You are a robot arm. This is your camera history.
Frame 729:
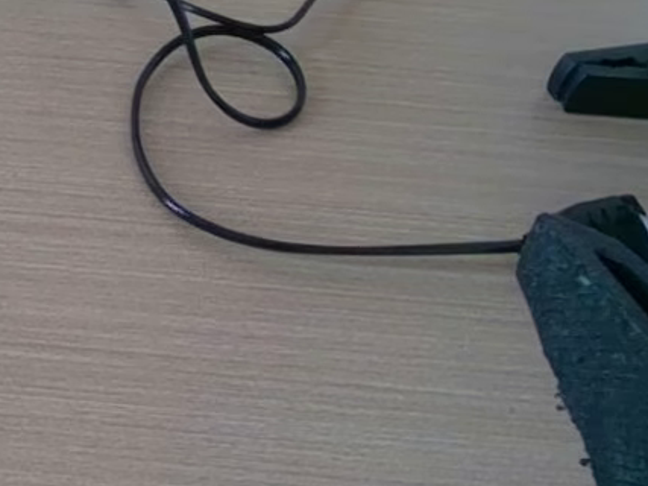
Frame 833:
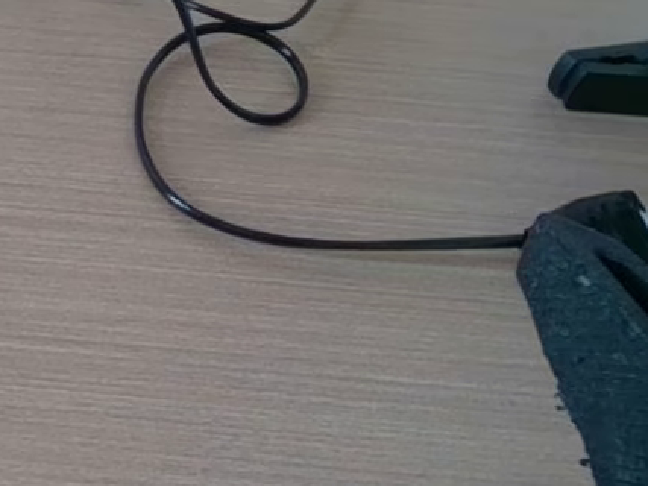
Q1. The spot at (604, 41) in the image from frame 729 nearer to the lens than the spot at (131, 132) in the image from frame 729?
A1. No.

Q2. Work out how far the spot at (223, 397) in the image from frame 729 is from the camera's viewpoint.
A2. 31.7cm.

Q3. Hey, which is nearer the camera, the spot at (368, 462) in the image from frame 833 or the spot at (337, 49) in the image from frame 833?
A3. Closer: the spot at (368, 462) in the image from frame 833

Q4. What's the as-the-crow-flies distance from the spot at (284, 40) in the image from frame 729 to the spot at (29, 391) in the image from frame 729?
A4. It comes to 21.3cm.

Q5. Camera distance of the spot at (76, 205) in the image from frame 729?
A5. Close to 35.5cm.

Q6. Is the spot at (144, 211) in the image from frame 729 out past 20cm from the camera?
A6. Yes.

